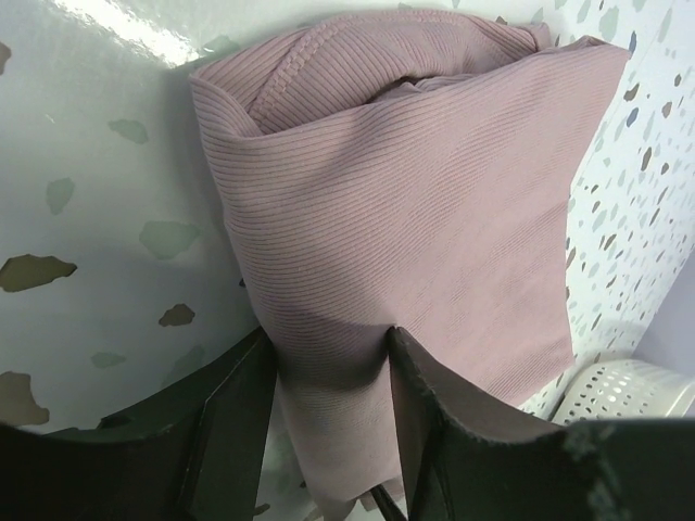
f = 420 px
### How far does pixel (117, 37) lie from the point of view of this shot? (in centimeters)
Approx. 9.0 cm.

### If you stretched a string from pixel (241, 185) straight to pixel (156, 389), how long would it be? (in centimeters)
Approx. 7.3 cm.

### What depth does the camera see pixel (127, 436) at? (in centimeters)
Approx. 5.5 cm.

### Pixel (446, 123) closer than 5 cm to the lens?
No.

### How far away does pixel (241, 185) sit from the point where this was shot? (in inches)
Approx. 4.1 in.

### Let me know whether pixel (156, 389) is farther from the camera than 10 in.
No.

